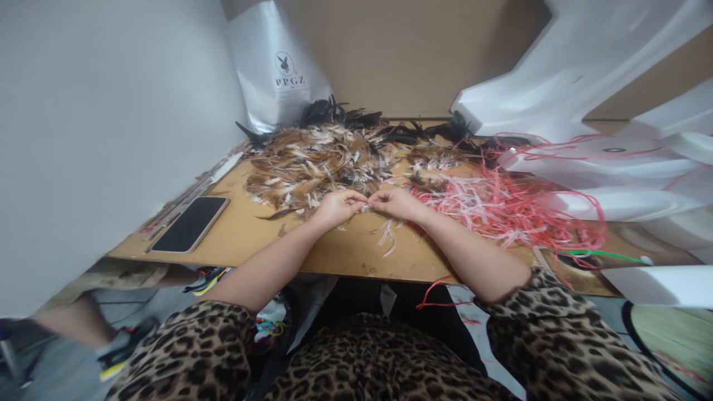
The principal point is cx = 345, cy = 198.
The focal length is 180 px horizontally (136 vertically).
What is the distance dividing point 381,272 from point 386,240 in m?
0.072

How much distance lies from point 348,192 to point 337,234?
0.110m

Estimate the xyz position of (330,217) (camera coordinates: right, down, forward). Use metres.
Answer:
(-0.026, 0.043, 0.306)

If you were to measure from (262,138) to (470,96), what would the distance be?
74.2cm

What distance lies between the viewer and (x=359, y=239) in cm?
33.2

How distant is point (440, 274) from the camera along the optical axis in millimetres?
284

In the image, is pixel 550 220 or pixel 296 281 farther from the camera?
pixel 296 281

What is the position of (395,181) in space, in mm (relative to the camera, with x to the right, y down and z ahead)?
(125, -57, 440)

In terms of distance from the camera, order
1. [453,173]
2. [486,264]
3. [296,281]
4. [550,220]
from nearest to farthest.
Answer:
[486,264] < [550,220] < [453,173] < [296,281]

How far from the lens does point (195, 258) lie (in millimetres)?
323

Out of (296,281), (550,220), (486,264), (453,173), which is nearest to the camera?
(486,264)

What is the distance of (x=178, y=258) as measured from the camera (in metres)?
0.316

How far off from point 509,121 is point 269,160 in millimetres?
740

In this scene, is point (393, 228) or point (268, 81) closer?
point (393, 228)

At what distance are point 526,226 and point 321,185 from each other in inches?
15.47

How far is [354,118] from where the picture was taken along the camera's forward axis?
24.12 inches

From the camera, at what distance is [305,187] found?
0.375m

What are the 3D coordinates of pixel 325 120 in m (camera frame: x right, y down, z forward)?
(-0.063, -0.321, 0.541)

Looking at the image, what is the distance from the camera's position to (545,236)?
0.991 ft

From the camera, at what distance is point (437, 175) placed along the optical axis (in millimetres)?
427

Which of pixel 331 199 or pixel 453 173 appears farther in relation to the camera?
pixel 453 173

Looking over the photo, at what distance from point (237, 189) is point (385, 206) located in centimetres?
36.3

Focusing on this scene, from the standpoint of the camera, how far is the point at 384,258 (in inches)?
12.02
